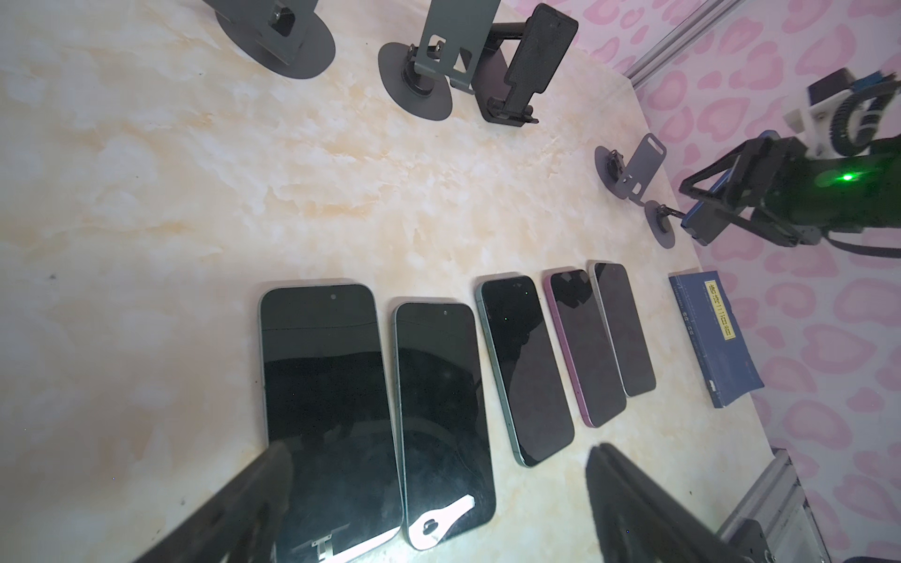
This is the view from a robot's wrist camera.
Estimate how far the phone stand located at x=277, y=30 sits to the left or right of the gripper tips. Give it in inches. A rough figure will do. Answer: About 4 in left.
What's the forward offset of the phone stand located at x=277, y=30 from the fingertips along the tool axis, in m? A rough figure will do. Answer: 0.21 m along the approach axis.
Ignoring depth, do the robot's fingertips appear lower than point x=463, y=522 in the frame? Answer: No.
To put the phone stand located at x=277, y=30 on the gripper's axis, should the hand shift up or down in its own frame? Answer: You'd move up.
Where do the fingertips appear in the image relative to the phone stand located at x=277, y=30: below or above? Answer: The fingertips appear below the phone stand located at x=277, y=30 in the image.
